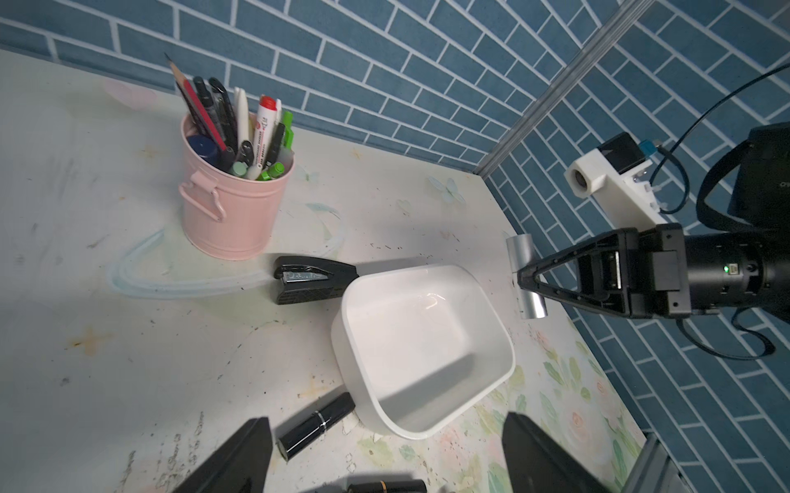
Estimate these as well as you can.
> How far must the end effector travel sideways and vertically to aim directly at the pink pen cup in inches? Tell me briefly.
Roughly 5.6 inches to the left and 0.7 inches up.
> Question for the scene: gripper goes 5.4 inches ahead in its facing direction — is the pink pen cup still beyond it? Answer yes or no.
Yes.
